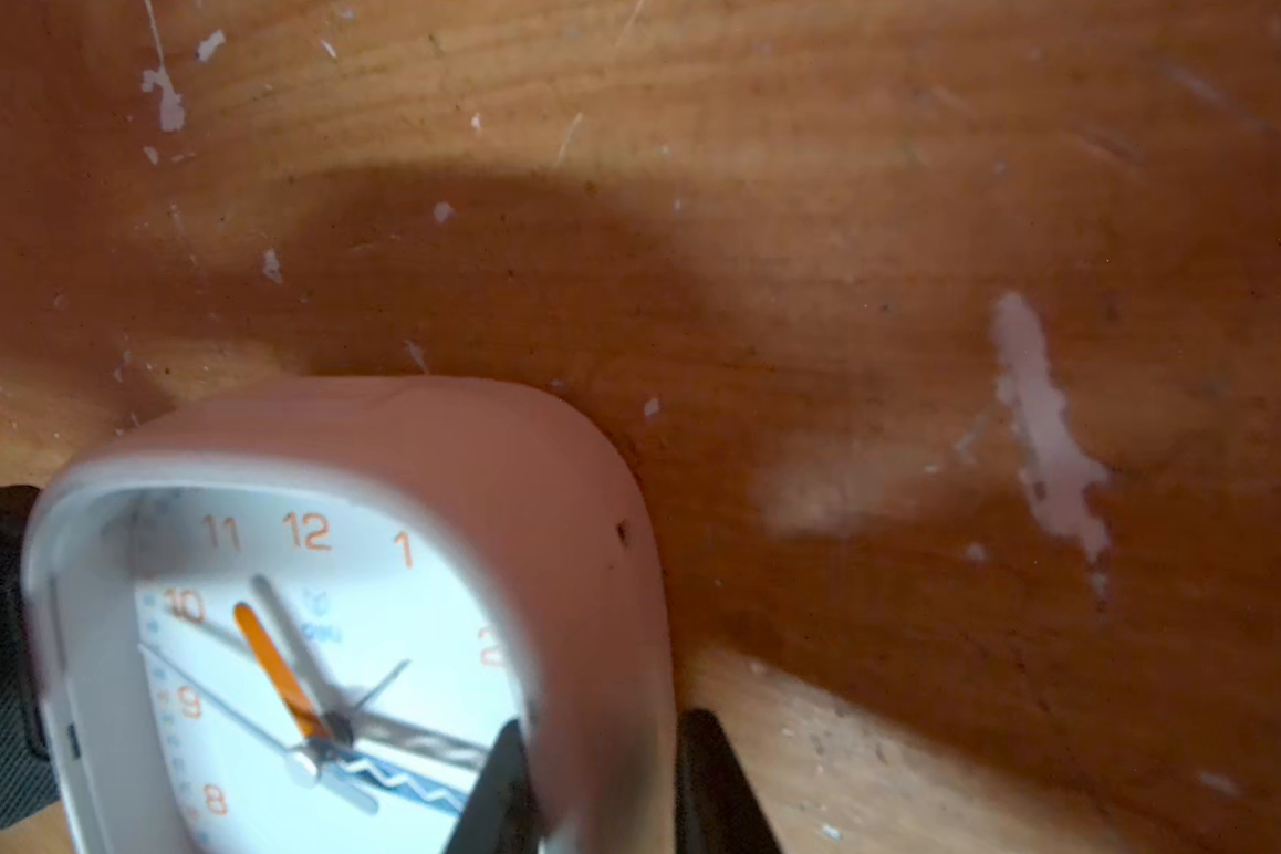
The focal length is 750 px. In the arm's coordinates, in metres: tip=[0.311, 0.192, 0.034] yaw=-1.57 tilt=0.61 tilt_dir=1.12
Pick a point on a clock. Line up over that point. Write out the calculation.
Clock: pixel (300, 590)
Where the gripper would land: (619, 760)
Error right in the picture ≈ -0.050 m
Error up in the picture ≈ 0.012 m
Picture right, in the arm's axes = (cos(yaw), sin(yaw)) = (cos(-1.57), sin(-1.57)) = (0.001, -1.000)
Picture up, in the arm's axes = (-sin(yaw), cos(yaw)) = (1.000, 0.001)
Move = error right * picture right + error up * picture up = -0.050 * (0.001, -1.000) + 0.012 * (1.000, 0.001) = (0.012, 0.050) m
Goal = tip + move = (0.311, 0.192) + (0.012, 0.050) = (0.323, 0.242) m
Length of the move = sqrt(0.012^2 + 0.050^2) = 0.051 m
Already lined up (within 0.02 m)? 0.051 >= 0.02, so no
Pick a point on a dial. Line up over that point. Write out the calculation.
Dial: pixel (285, 700)
Where the gripper would land: (619, 760)
Error right in the picture ≈ -0.053 m
Error up in the picture ≈ -0.006 m, ignoring height (the point only appears above the landing spot because of the viewpoint)
Picture right, in the arm's axes = (cos(yaw), sin(yaw)) = (cos(-1.57), sin(-1.57)) = (0.001, -1.000)
Picture up, in the arm's axes = (-sin(yaw), cos(yaw)) = (1.000, 0.001)
Move = error right * picture right + error up * picture up = -0.053 * (0.001, -1.000) + (-0.006) * (1.000, 0.001) = (-0.006, 0.053) m
Goal = tip + move = (0.311, 0.192) + (-0.006, 0.053) = (0.305, 0.245) m
Length of the move = sqrt((-0.006)^2 + 0.053^2) = 0.053 m
Already lined up (within 0.02 m)? 0.053 >= 0.02, so no
